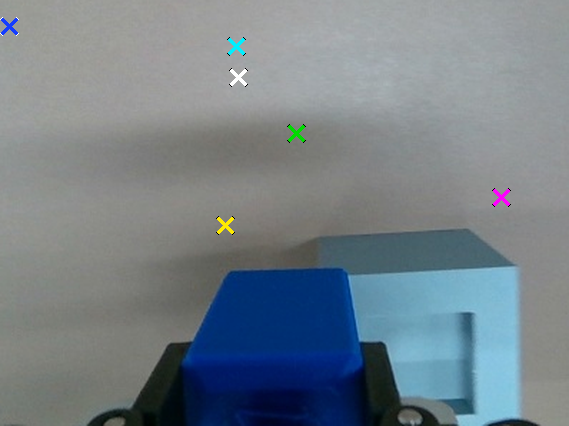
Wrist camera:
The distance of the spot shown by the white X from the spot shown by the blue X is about 5.3 inches.
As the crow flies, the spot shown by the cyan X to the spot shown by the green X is 2.4 inches.
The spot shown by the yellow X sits 12.9 inches from the camera.
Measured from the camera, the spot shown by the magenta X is 12.4 inches away.
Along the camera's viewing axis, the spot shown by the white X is 12.3 inches out.
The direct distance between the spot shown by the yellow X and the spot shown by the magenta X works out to 6.4 inches.
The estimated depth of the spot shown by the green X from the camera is 12.4 inches.
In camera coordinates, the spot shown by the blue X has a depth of 12.4 inches.
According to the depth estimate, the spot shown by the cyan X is 12.1 inches from the camera.
